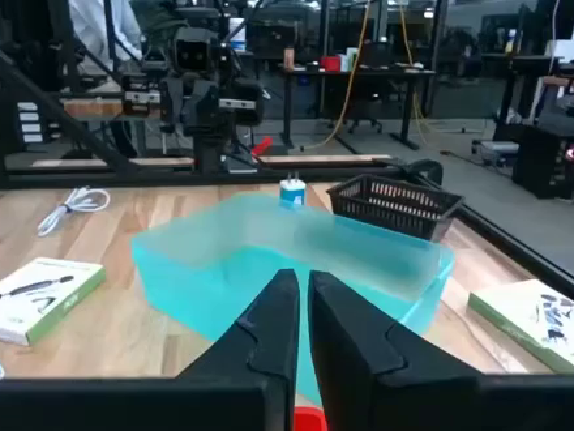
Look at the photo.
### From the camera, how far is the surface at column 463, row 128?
Maybe 4.545 m.

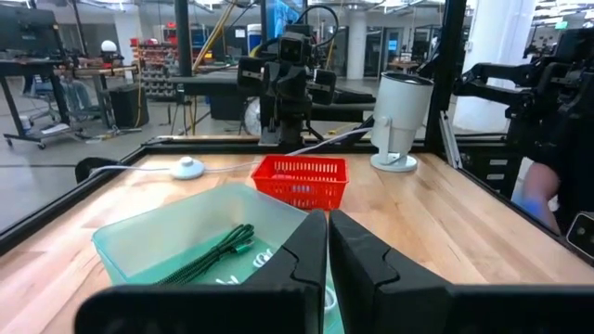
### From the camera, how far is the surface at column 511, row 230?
Maybe 0.358 m.

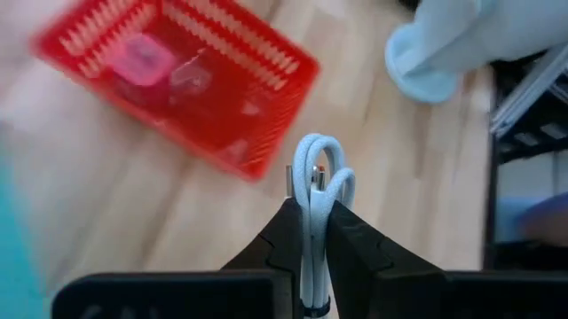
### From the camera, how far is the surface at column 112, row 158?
Maybe 0.204 m.

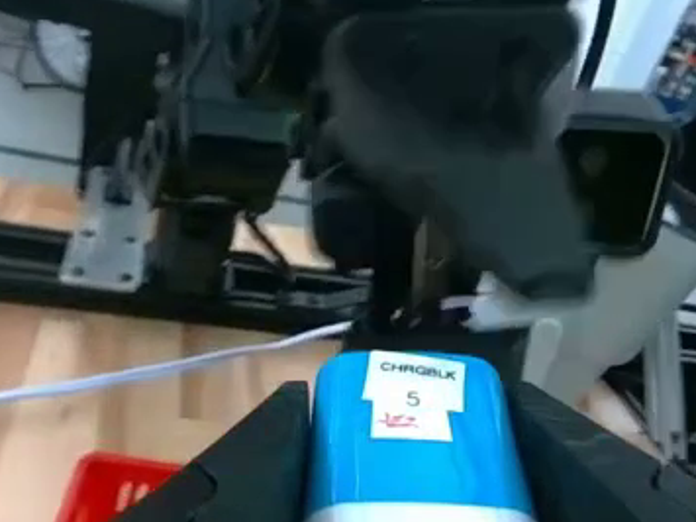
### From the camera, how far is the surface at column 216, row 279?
Maybe 0.449 m.

